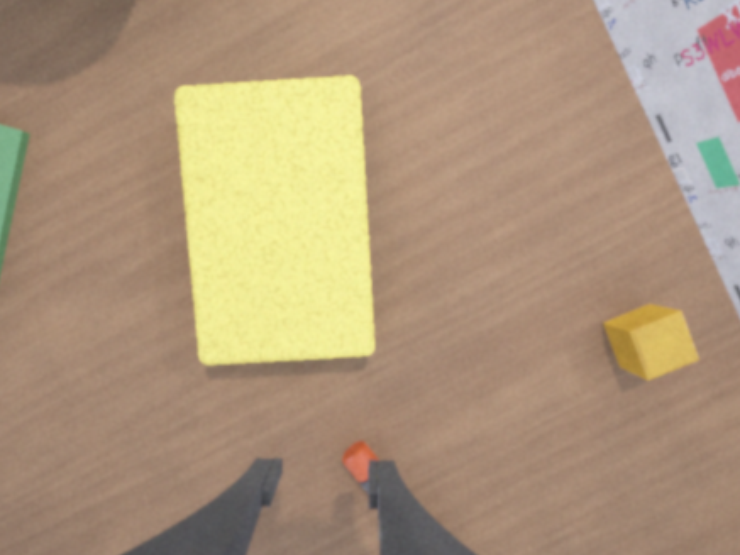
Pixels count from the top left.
Prompt: What is the distance between the camera and the sponge at column 276, row 219? Answer in a sentence.
Response: The depth is 18.1 centimeters.

Prompt: So how far is the sponge at column 276, row 219 from the block at column 651, row 340? Tell me briefly.
Response: 16.6 centimeters

Prompt: Find the real distance, not the image one, between point column 85, row 522 and point column 58, row 154. Answer in a sentence.
Response: My estimate is 17.9 centimeters.

Prompt: Give me the direct distance from point column 480, row 10 to point column 554, row 56. Tell me briefly.
Response: approx 3.9 centimeters

Prompt: Give me the depth of the block at column 651, row 340. Tell me briefly.
Response: 19.4 centimeters or so.

Prompt: Tell me the distance from the viewpoint to point column 480, row 10. Tell me briefly.
Response: 20.3 centimeters, roughly.

